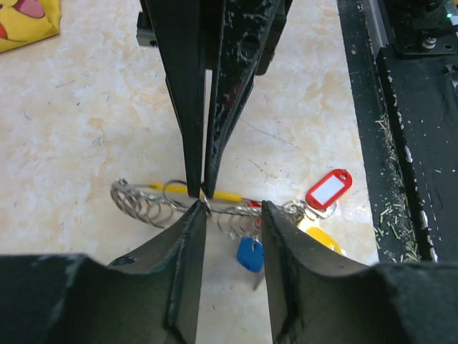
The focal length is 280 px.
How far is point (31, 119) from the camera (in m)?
0.308
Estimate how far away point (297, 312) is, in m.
0.066
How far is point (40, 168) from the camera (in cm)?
28.0
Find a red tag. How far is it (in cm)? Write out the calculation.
Location: (336, 183)
Edge pixels: (321, 179), (337, 198)
Span in the image = √((337 − 321)² + (198 − 179)²) = 25 px
Actual span ≈ 2.2 cm
Depth = focal length × actual span / span in the image = 280 × 2.2 / 25 = 24.6 cm
